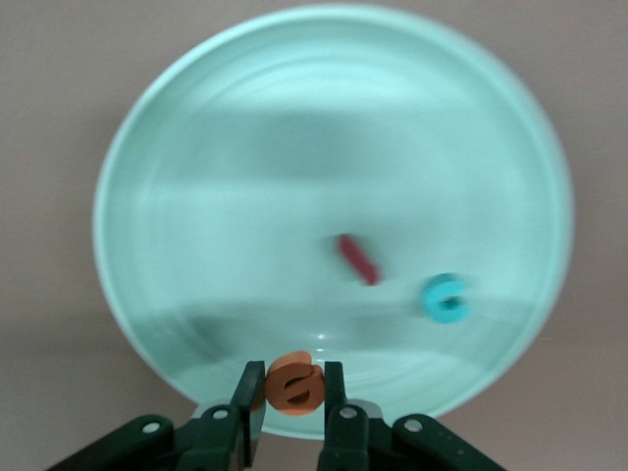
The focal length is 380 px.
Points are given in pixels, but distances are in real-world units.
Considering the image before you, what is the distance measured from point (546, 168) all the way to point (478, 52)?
0.175ft

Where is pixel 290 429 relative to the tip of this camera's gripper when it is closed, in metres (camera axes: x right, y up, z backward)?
(-0.003, -0.036, -0.032)

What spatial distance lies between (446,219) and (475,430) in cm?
14.7

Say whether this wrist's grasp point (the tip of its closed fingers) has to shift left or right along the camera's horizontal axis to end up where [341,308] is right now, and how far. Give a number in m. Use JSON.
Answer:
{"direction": "right", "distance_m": 0.023}

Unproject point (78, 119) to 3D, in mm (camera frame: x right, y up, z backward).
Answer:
(-101, 51, -160)

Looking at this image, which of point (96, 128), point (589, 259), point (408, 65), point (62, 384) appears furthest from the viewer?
point (62, 384)

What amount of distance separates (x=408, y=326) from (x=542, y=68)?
12.9cm

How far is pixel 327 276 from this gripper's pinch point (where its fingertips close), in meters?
0.050

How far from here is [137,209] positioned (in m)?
0.154

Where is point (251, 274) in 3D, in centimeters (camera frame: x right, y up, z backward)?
(-3.1, -1.6, -17.9)

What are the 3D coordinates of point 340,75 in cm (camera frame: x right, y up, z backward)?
(0.9, 6.3, -14.4)

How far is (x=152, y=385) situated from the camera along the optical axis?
214mm

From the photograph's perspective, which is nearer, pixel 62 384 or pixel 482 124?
pixel 482 124

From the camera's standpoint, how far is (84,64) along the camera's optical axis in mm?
152

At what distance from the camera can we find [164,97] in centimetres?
13.6

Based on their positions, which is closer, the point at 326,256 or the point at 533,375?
the point at 326,256

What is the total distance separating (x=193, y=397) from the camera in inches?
7.28

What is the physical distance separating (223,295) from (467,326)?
12.1 centimetres

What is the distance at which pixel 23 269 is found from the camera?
18.5cm

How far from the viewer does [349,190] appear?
0.166m

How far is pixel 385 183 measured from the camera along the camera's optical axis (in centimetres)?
16.5

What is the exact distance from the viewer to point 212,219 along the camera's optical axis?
16.6 cm

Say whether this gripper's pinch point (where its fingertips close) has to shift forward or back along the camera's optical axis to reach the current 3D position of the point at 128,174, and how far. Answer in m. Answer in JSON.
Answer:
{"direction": "back", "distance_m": 0.018}

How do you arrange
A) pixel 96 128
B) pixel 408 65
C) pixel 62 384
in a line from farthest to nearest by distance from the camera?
1. pixel 62 384
2. pixel 96 128
3. pixel 408 65

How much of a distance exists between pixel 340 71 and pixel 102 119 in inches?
4.03

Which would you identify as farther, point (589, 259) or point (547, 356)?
point (547, 356)

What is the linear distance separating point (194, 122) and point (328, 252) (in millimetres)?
79
